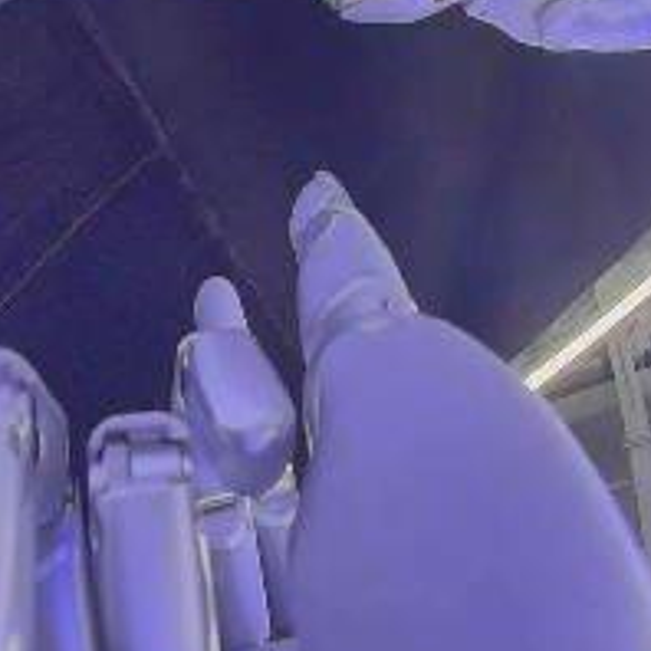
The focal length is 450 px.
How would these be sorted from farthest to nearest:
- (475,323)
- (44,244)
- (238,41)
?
(475,323)
(238,41)
(44,244)

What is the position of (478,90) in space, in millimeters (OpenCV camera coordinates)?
(358, -454, 970)

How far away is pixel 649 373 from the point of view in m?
2.416

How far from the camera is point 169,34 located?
88.9 cm

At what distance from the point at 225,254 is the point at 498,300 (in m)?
0.753

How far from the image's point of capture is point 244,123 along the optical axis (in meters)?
0.979

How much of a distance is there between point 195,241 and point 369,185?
42.8cm

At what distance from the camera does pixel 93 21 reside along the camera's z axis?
85.6 centimetres

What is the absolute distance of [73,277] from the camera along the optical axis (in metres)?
0.761

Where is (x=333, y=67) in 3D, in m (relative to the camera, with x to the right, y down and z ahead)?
(0.015, -0.464, 0.939)

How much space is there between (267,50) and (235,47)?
0.073 metres

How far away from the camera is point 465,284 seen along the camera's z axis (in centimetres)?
117.9

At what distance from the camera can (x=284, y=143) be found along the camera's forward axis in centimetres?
100.2

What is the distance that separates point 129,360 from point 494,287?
0.943 m

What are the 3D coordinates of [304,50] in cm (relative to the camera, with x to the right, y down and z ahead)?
(-5.0, -48.9, 92.2)

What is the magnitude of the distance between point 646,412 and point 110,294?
2586mm

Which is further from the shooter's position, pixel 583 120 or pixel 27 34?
pixel 583 120

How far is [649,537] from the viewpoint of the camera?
5.441ft

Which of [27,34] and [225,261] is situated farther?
[225,261]

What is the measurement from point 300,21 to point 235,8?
0.145m

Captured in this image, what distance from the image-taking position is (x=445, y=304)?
1.197 metres

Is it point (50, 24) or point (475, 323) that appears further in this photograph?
point (475, 323)

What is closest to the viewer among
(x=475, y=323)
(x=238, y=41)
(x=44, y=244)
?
(x=44, y=244)
